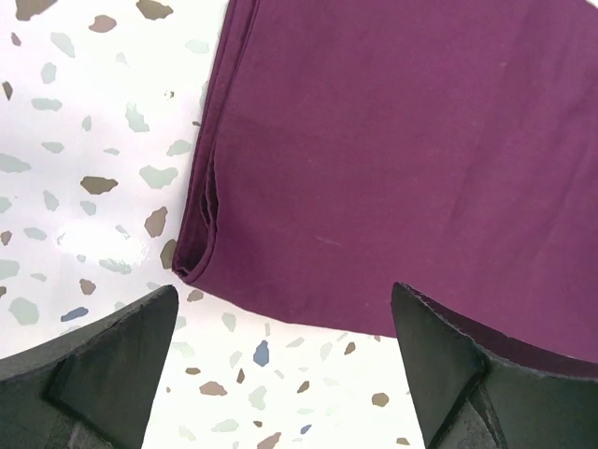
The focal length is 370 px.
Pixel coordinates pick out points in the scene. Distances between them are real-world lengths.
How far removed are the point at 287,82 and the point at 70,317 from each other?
0.674 feet

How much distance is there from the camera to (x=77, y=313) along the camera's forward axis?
0.23 m

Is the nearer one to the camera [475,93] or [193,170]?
[193,170]

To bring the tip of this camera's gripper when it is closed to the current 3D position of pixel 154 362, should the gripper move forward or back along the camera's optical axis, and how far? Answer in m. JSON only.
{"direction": "back", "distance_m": 0.026}

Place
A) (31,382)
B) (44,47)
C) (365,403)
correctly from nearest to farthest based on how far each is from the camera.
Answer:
1. (31,382)
2. (44,47)
3. (365,403)

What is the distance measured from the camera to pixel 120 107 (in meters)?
0.21

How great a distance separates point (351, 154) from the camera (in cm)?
26.2

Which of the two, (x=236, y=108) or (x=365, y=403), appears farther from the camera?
(x=365, y=403)

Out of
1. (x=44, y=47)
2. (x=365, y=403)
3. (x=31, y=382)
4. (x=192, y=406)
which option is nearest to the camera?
(x=31, y=382)

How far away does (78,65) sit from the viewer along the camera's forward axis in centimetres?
20.3

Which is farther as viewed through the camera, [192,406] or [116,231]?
[192,406]

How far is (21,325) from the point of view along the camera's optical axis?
0.22m

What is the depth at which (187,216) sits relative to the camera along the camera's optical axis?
23.5cm

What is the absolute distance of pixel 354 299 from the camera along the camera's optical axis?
0.948ft

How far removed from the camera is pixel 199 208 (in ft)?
0.77

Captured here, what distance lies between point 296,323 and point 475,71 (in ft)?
0.78

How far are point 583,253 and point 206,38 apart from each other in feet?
1.28

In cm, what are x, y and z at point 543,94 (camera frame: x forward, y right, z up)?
(30.1, 19.9, 11.1)

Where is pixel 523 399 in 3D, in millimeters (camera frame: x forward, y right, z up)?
(62, 38, -30)

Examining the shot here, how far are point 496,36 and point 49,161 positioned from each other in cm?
32.1

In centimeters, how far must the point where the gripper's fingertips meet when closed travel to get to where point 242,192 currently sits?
11.3

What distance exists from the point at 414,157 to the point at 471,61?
8.5 centimetres

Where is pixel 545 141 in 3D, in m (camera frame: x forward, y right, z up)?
(0.311, 0.208, 0.074)

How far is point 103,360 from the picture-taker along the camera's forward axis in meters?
0.09

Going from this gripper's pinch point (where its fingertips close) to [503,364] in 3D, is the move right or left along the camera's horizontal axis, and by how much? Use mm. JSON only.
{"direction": "right", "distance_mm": 46}

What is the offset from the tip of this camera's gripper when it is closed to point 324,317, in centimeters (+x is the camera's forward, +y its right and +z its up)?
(13.6, 2.3, -4.6)

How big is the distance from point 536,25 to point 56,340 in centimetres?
36.5
